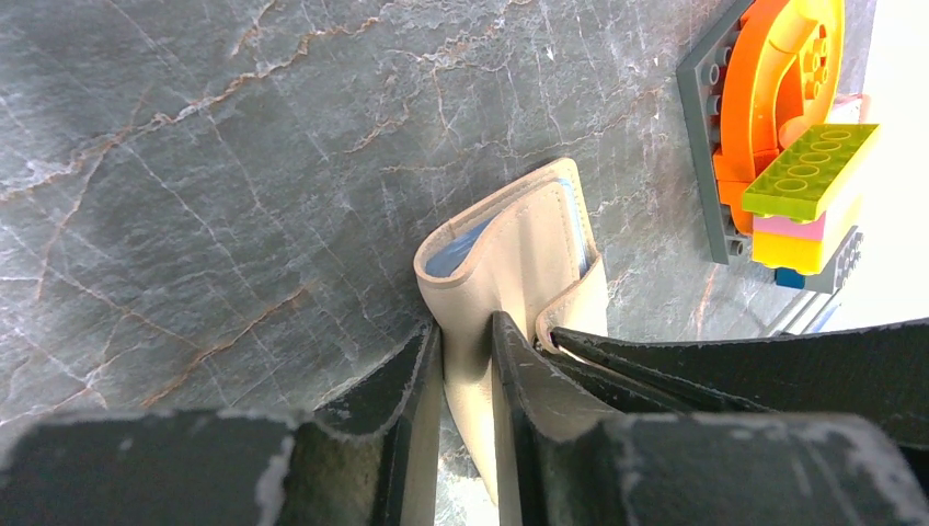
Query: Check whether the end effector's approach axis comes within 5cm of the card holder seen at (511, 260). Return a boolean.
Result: true
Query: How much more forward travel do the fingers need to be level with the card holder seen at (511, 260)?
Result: approximately 15mm
